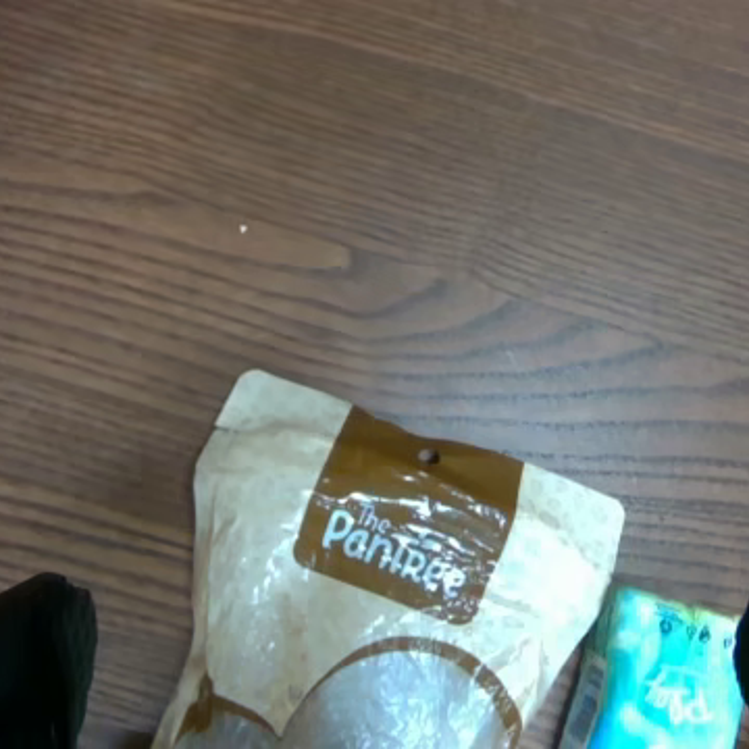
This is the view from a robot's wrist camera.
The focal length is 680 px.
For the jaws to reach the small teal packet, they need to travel 8.6 cm to the right, 12.8 cm down and 8.7 cm forward.
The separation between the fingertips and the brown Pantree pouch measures 13.7 cm.
